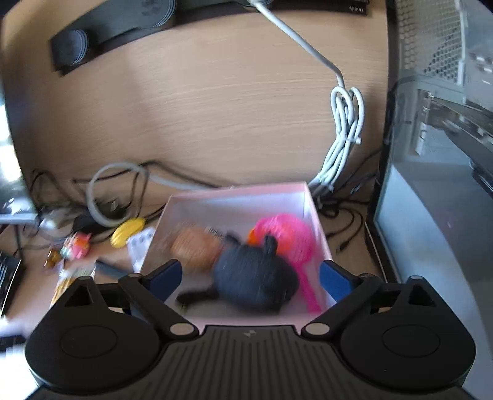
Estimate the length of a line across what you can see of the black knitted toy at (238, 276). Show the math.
True size ≈ 5.8 cm
Edges: (237, 304), (240, 244)
Size in the image = √((240 − 237)² + (304 − 244)²) = 60 px
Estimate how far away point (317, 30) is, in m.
0.213
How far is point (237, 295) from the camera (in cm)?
20.1
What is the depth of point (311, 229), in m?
0.265
